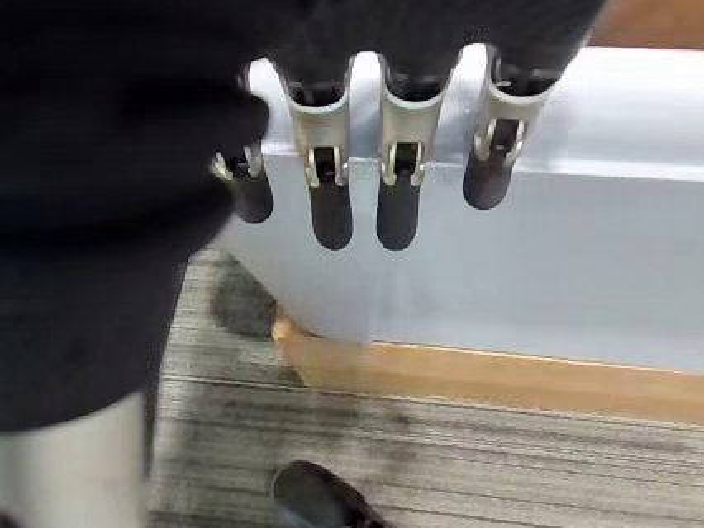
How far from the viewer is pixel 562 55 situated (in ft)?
0.325

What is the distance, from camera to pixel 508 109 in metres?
0.125

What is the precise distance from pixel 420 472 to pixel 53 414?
0.557 m

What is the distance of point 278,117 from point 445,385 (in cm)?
44.3

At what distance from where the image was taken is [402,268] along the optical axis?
11.18 inches

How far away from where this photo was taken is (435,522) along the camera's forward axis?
0.538 metres

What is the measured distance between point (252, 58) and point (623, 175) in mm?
163

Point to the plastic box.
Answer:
[605, 231]

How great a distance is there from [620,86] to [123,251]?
17.5cm

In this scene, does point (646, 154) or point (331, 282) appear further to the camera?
point (331, 282)

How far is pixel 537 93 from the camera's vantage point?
11.8 cm

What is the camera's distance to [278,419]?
0.582m

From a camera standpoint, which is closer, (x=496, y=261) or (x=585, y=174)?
(x=585, y=174)

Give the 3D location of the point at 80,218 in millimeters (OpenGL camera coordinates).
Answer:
(-28, 5, -53)

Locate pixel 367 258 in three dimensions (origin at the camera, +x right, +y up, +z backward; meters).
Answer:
(0.008, 0.003, -0.276)

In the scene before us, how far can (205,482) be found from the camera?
55.4 centimetres

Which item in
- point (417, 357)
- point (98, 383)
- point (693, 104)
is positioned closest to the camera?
point (98, 383)

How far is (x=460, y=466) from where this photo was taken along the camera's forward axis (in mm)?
564
